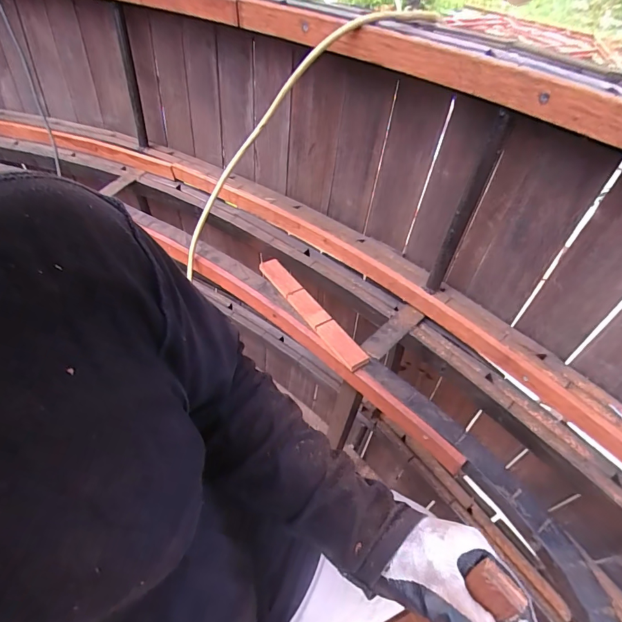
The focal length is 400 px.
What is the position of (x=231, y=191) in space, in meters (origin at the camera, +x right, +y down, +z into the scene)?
(-0.152, -0.229, 0.756)

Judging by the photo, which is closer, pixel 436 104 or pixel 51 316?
pixel 51 316

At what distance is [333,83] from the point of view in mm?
563

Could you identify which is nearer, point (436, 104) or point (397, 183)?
point (436, 104)

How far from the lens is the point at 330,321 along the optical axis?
57.7cm

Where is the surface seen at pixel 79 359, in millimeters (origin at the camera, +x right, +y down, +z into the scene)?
(-114, 24, 196)

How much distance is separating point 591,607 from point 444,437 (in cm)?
19.5

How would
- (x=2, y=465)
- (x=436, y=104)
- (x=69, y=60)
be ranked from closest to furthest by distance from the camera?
(x=2, y=465) → (x=436, y=104) → (x=69, y=60)

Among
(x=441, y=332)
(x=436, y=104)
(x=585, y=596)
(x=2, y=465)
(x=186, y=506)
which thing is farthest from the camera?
(x=441, y=332)

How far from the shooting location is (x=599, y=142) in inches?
14.44

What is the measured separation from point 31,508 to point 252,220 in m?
0.64

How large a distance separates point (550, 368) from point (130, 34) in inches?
35.82

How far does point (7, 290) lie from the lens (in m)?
0.17

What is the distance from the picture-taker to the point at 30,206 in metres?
0.20

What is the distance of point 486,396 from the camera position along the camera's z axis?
532mm

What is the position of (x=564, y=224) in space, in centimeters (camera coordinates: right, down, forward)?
(29.2, -9.9, 45.7)

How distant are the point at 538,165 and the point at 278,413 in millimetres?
392

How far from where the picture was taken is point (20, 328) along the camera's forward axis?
0.574 ft

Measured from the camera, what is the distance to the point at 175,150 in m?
0.84

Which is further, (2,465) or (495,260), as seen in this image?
(495,260)

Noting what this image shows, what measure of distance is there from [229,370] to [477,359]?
1.221ft

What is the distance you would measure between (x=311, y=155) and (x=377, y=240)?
0.18 m

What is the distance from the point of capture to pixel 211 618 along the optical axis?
0.921ft
